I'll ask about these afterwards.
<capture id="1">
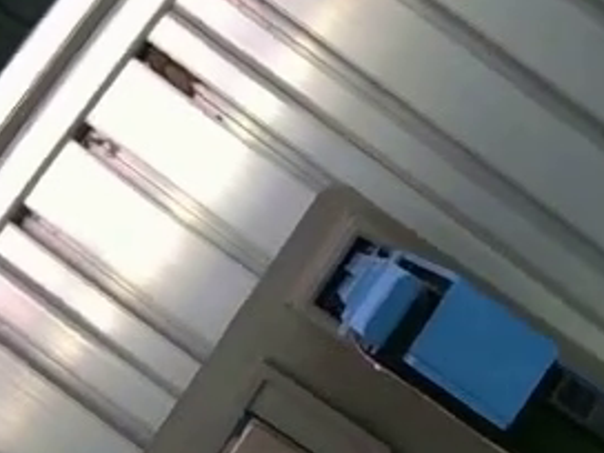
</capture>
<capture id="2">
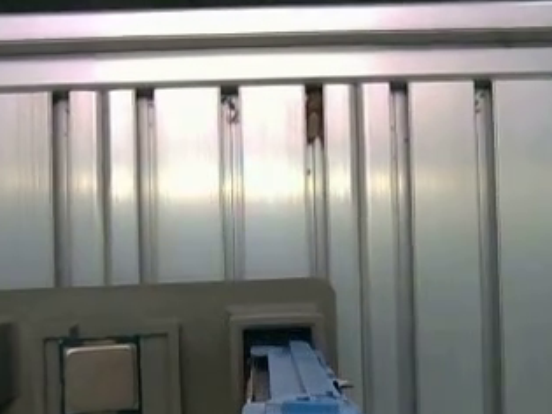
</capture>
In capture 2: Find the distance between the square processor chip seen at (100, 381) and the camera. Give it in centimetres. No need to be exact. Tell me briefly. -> 30 cm.
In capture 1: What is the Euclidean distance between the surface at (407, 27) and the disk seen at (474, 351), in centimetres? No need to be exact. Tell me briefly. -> Looks like 19 cm.
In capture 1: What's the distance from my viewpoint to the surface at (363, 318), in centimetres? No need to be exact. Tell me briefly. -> The surface at (363, 318) sits about 18 cm away.
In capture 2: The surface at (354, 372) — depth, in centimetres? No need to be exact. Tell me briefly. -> Estimated at 32 cm.
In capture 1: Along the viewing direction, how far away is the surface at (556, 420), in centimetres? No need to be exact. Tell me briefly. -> I'd say 19 cm.
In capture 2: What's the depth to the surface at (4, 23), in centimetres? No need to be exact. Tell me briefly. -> The camera is 33 cm from the surface at (4, 23).
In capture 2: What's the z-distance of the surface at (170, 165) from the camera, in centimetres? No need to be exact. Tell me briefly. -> I'd say 33 cm.
